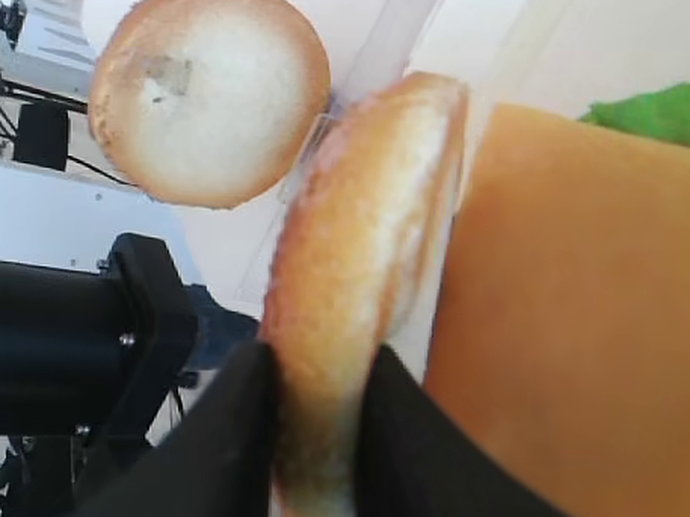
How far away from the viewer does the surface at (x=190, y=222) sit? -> ~42.0 cm
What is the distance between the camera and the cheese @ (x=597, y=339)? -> ~14.7 cm
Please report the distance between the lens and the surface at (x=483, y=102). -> ~25.3 cm
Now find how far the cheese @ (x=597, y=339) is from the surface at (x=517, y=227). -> ~3.3 cm
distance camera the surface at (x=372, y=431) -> ~9.8 cm
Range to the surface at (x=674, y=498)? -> ~13.2 cm
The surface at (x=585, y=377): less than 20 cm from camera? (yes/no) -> Yes
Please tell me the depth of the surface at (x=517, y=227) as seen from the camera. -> ~16.8 cm
